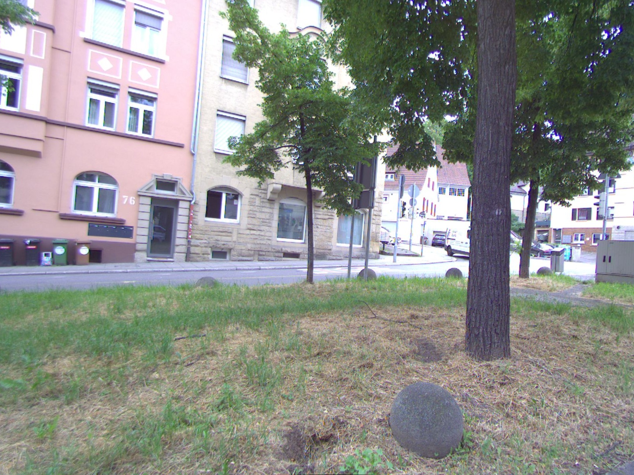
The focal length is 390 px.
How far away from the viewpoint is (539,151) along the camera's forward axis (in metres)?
10.7

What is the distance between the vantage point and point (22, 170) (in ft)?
47.8

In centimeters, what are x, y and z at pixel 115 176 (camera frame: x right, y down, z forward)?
(-794, -231, 1586)

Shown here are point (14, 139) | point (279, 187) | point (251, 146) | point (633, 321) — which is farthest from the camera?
point (279, 187)

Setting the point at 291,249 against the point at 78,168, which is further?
the point at 291,249

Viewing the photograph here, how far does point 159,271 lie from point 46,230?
194 inches

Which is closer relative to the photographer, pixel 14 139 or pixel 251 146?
pixel 251 146

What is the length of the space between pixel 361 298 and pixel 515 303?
2.65 metres

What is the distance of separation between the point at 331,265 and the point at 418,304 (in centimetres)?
1062

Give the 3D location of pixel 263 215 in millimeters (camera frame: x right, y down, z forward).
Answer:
(-2497, -1006, 18587)

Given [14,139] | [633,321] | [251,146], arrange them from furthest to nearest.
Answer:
[14,139]
[251,146]
[633,321]

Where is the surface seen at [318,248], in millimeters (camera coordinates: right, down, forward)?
(86, 560, 19863)

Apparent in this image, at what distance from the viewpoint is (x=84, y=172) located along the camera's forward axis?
15.9 meters

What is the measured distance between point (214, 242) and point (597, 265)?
1465 centimetres

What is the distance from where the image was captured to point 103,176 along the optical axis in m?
19.4

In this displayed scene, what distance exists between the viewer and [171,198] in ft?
56.0

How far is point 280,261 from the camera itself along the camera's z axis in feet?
56.5

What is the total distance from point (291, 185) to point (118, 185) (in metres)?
7.24

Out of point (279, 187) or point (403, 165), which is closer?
point (403, 165)

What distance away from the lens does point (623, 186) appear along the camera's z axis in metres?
40.6

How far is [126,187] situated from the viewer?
52.6ft

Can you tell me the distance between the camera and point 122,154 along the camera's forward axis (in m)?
15.9

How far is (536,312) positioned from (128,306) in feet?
20.2
